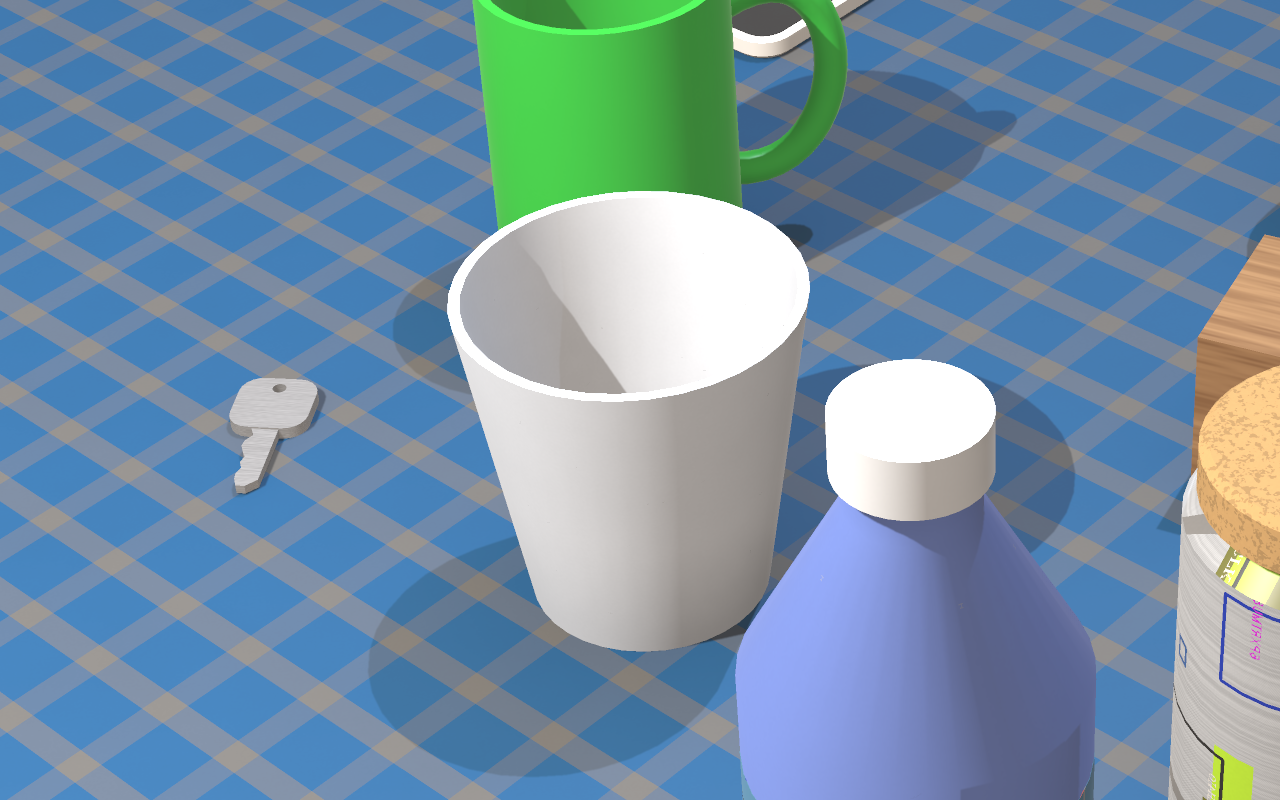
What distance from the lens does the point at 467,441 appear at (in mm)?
888

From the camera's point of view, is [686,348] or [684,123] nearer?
[686,348]

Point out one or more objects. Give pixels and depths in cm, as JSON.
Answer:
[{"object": "key", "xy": [269, 422], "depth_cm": 89.5}, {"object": "cup", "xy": [641, 471], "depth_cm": 76.4}]

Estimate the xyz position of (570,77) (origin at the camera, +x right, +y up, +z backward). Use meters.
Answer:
(-0.019, 0.089, -0.871)

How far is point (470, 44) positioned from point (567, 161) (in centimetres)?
18.4

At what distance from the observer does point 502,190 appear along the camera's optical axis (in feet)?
3.006

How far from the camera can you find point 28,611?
84.1cm

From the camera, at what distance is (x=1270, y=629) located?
26.11 inches

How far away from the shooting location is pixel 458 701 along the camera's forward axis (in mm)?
802

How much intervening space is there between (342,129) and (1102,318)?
0.861 feet

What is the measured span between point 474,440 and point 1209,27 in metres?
0.308

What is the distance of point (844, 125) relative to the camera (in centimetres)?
100.6

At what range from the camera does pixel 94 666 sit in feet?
2.697

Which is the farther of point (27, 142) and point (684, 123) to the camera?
point (27, 142)

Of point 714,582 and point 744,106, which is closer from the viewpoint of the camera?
point 714,582

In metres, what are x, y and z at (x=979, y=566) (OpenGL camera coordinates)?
(0.061, -0.030, -0.565)

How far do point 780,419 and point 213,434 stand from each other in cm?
19.4

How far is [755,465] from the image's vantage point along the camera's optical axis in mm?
781
